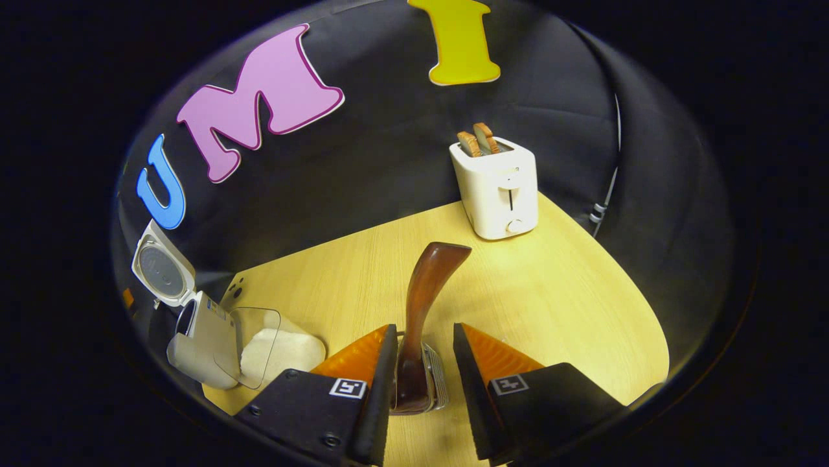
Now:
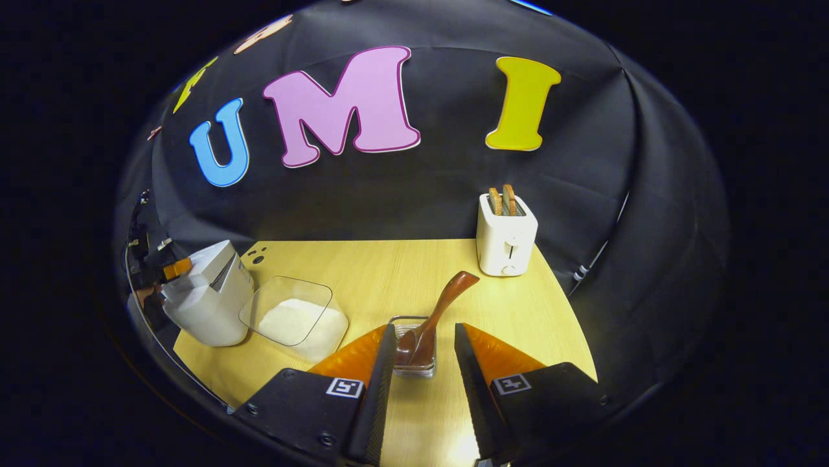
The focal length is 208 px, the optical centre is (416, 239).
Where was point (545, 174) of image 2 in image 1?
[518, 105]
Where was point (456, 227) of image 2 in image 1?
[433, 192]
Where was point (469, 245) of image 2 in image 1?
[456, 210]
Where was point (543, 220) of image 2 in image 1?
[537, 154]
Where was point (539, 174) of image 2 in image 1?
[512, 107]
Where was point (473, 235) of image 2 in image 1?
[457, 196]
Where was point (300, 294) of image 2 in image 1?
[269, 321]
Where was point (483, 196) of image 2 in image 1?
[453, 145]
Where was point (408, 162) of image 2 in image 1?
[344, 128]
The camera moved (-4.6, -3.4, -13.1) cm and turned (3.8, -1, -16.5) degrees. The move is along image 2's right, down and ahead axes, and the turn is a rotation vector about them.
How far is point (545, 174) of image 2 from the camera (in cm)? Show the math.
Same point in image 1: (518, 105)
Lens distortion: too large to triangulate
Depth ≈ 47.1 cm
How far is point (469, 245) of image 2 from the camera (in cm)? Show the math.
Same point in image 1: (456, 210)
Lens distortion: small
With the camera's turn undone = (456, 210) rotated by (-3.8, 1, 16.5) degrees = (464, 237)
Shift in y = 237 - 245 = -8 px, too small to triangulate
Depth ≈ 62.7 cm
